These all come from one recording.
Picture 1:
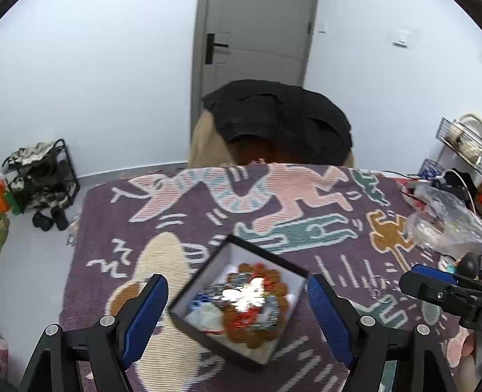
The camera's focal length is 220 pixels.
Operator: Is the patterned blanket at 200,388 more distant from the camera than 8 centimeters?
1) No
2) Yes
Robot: 2
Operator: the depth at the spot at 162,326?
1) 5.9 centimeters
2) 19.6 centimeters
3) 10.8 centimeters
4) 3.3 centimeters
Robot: 2
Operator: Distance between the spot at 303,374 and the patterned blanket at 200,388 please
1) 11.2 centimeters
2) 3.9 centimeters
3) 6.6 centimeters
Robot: 1
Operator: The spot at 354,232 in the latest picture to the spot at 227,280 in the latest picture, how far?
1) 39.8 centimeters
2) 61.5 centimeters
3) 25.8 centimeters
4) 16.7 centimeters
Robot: 3
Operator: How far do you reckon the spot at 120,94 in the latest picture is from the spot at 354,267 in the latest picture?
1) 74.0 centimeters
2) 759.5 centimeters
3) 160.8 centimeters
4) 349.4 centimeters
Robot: 3
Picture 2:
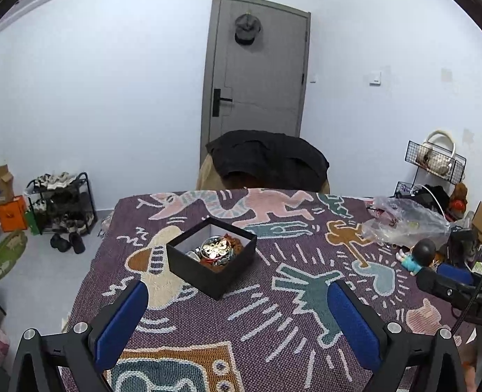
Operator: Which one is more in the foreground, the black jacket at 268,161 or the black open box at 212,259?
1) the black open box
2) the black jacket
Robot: 1
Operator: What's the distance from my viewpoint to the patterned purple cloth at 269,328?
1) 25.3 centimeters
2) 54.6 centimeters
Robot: 1
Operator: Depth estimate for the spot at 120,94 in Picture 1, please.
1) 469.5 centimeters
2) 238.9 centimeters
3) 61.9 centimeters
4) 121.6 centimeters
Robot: 4
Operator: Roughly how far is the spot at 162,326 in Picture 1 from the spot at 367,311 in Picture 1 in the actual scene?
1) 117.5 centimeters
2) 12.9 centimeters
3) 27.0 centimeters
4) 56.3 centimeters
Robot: 3
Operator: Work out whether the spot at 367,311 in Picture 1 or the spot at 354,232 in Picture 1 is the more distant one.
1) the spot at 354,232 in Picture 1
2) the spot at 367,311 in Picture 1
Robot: 1
